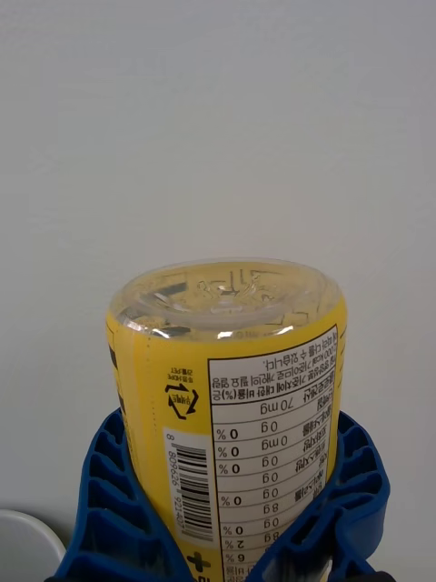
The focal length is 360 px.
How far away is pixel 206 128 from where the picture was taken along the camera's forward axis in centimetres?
17.5

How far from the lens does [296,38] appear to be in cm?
15.8

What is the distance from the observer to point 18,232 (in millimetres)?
202

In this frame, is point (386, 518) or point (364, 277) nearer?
point (364, 277)

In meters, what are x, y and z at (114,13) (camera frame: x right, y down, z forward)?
(-0.046, -0.130, 0.163)

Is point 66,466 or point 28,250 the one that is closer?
point 28,250

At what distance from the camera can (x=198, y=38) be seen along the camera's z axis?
162 mm

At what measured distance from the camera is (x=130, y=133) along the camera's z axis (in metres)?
0.179

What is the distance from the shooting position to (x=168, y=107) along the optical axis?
0.569ft

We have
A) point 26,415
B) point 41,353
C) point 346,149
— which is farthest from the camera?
point 26,415

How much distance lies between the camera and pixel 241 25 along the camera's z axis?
6.21 inches

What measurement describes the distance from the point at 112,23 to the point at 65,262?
0.398 ft

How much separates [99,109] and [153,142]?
31 millimetres

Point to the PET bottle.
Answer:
(228, 391)

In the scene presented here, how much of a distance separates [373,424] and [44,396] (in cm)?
21.3

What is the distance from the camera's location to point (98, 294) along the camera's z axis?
20.9 cm

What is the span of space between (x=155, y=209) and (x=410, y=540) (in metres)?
0.279

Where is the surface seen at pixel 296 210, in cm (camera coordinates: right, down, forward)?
(4.2, -4.2, 18.2)
